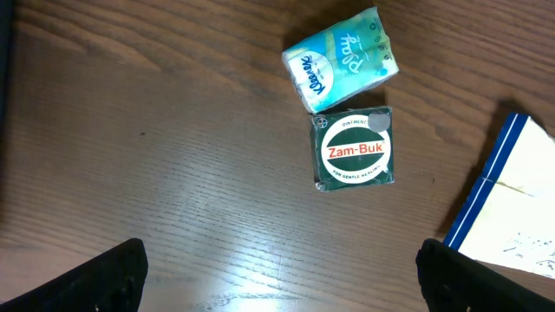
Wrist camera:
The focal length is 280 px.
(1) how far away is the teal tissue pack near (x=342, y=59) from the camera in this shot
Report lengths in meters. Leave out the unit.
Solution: 0.202
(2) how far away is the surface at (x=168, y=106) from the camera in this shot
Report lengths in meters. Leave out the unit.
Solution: 0.235
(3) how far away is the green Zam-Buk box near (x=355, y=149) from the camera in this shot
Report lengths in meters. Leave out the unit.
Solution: 0.224
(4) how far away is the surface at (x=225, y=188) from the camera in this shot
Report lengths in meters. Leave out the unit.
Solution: 0.251
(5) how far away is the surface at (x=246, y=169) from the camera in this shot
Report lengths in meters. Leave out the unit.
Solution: 0.249
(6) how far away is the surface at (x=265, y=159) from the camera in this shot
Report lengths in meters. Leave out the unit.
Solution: 0.247
